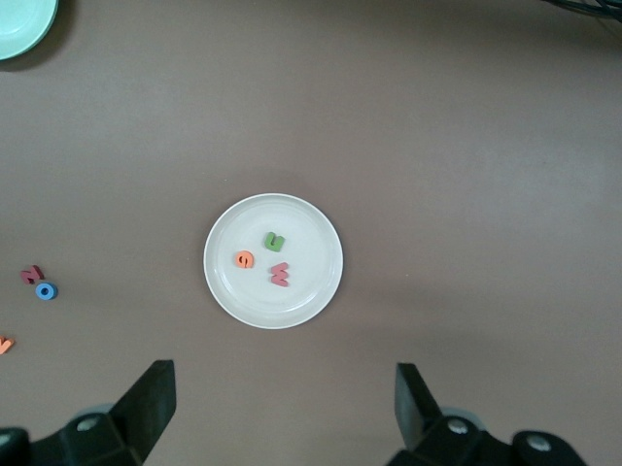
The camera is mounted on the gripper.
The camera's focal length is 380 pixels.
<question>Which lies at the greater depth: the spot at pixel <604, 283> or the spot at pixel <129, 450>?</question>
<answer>I'd go with the spot at pixel <604, 283>.</answer>
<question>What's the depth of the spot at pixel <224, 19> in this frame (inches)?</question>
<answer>20.4 inches from the camera.</answer>
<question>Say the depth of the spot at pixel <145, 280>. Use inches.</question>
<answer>22.0 inches from the camera.</answer>
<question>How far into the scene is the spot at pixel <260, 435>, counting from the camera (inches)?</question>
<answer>Around 23.6 inches.</answer>
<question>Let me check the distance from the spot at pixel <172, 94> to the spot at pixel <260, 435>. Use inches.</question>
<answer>About 21.1 inches, straight-line.</answer>
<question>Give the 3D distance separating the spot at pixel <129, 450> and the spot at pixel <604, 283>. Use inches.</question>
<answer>Roughly 28.2 inches in a straight line.</answer>
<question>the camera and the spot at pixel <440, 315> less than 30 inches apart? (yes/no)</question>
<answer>yes</answer>
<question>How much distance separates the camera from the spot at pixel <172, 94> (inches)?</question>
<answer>Estimated at 20.7 inches.</answer>
